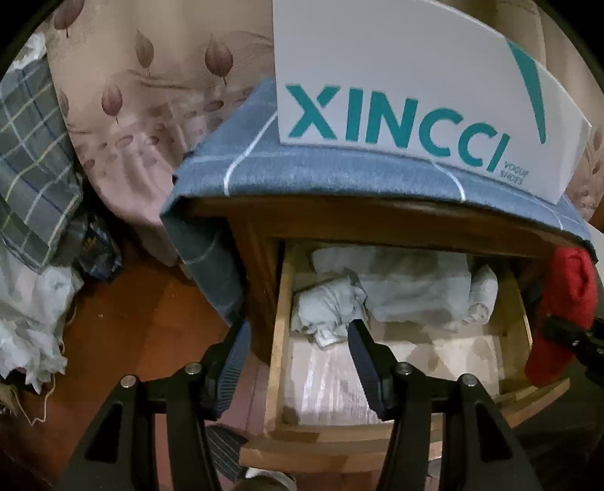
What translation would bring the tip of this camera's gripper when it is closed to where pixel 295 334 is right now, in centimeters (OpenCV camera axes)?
(-0.3, 6.1, 15.8)

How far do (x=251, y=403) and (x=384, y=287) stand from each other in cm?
39.3

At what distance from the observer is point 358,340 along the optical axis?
10.1cm

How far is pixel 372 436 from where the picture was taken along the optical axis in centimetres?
15.8

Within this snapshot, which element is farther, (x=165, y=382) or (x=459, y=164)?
(x=459, y=164)

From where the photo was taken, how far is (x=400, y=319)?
26.6 centimetres

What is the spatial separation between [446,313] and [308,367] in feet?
0.595

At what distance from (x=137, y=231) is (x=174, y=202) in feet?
2.191

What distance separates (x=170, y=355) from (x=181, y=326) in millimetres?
89

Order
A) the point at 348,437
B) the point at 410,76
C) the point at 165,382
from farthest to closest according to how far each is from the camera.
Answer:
the point at 348,437
the point at 410,76
the point at 165,382

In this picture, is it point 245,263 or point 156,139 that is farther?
point 156,139

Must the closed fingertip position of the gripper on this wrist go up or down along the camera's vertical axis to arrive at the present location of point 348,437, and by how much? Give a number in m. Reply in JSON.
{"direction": "down", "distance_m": 0.125}

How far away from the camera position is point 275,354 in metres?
0.211

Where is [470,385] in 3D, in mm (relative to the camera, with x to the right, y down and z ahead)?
(62, 45, 57)

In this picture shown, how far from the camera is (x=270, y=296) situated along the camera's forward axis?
0.981ft

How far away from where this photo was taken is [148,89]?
0.291 meters

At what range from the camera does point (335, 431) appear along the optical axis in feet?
0.547

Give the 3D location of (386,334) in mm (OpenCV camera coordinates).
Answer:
(119, 100, 284)

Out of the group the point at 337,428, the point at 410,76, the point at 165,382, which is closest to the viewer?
the point at 165,382

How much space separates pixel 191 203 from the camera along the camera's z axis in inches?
5.30

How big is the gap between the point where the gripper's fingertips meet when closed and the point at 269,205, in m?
0.070

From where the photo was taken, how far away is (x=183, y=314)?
1.883ft

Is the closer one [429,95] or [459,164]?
[429,95]

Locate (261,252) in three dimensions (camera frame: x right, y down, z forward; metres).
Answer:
(-0.036, -0.007, 0.227)

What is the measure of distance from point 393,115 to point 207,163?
0.118m

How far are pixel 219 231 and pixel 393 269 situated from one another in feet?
0.764

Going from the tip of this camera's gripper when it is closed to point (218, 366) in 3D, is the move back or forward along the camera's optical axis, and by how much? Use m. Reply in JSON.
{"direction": "back", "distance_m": 0.053}
